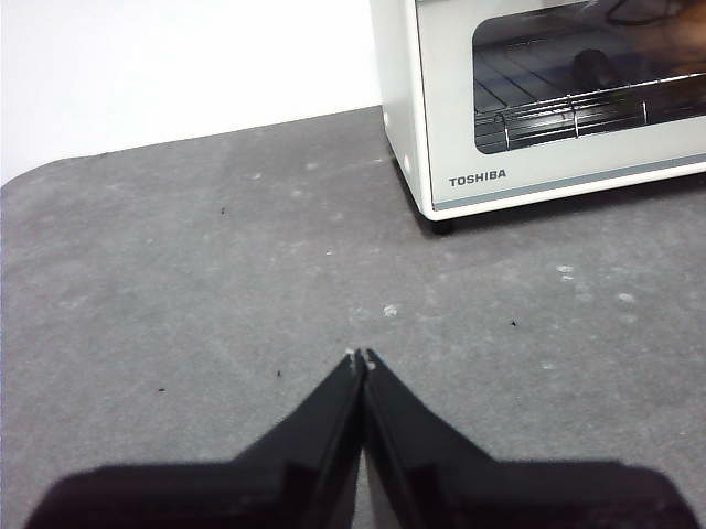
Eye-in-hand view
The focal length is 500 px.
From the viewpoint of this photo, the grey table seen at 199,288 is 40 cm away.
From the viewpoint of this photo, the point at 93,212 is 56 cm away.
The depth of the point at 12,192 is 66 cm.
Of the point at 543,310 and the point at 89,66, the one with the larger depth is the point at 89,66.
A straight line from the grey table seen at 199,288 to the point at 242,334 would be 8 cm long.
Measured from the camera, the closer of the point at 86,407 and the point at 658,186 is the point at 86,407.
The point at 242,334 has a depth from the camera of 34 cm.
